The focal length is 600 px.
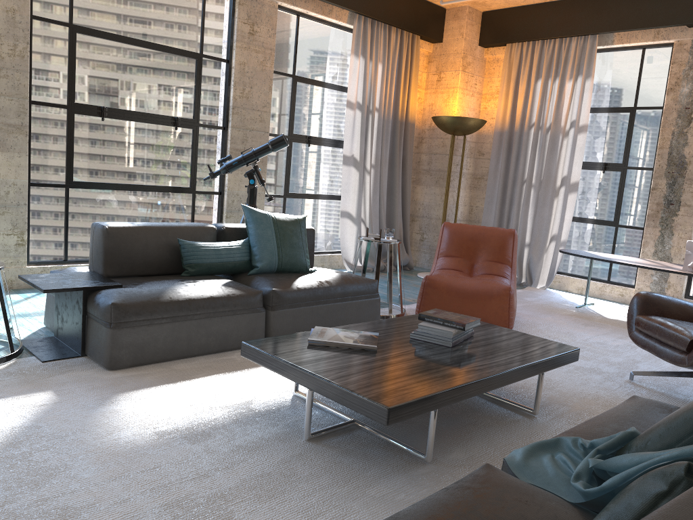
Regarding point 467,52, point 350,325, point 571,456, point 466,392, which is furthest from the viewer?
point 467,52

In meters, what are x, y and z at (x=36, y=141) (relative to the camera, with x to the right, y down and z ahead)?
(-2.41, -0.92, 4.66)

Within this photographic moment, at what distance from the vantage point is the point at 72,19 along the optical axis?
15.4ft

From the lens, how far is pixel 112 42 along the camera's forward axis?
16.2ft

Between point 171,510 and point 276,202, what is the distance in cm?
469

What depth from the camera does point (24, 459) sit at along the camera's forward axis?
2131 mm

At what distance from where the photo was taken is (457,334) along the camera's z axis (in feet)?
9.73

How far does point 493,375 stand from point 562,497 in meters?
1.10

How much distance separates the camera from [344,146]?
6655mm

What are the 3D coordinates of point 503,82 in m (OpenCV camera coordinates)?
(1.89, -2.14, 7.23)

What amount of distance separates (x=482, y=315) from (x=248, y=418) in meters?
2.53

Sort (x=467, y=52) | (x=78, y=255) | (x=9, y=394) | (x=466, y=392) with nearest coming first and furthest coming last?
(x=466, y=392) → (x=9, y=394) → (x=78, y=255) → (x=467, y=52)

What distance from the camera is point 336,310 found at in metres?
4.13

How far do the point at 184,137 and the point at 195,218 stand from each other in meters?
0.76

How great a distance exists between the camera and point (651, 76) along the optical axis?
20.4 ft

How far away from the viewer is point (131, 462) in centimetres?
218

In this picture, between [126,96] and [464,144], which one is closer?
[126,96]

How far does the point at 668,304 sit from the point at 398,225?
3.90 meters

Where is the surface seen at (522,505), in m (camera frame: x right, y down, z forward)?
(0.40, 0.56, 1.38)

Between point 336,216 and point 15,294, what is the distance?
352 centimetres

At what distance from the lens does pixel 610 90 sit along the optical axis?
21.4 ft

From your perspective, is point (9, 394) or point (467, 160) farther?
point (467, 160)

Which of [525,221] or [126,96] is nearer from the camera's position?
[126,96]
